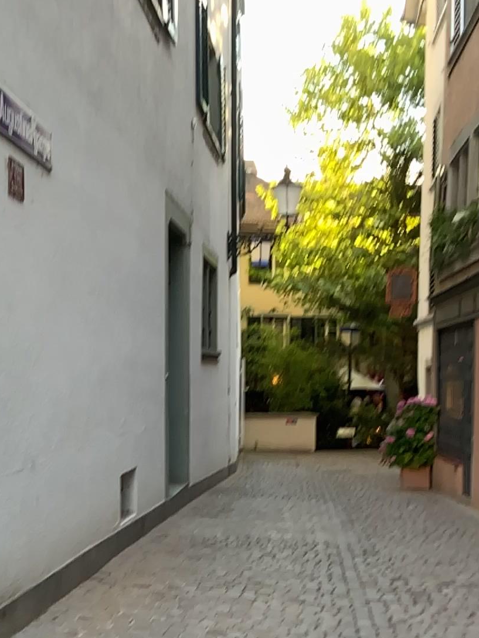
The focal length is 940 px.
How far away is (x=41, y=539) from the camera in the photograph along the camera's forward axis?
4.84 m

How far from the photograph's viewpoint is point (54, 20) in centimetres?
507

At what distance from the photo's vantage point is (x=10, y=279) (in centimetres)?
452

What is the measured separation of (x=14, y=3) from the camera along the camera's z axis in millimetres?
4551

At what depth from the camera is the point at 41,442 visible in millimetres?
4856

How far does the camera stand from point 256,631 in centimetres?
462
